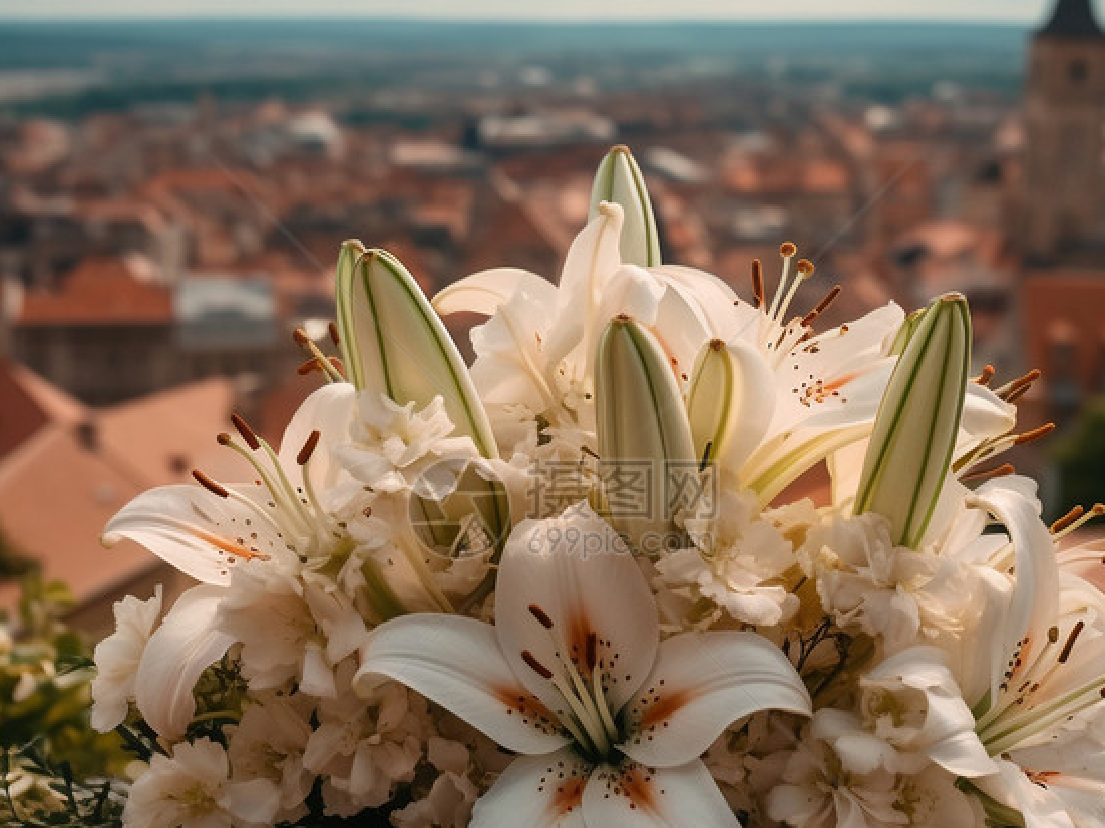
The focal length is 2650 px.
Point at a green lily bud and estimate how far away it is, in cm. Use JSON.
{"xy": [414, 371], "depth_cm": 108.9}
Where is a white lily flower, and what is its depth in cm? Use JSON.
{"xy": [1055, 736], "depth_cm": 108.5}
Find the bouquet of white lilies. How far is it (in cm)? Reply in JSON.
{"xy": [654, 630], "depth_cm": 107.9}
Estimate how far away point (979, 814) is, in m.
1.076
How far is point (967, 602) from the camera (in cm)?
108.1
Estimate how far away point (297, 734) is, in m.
1.082
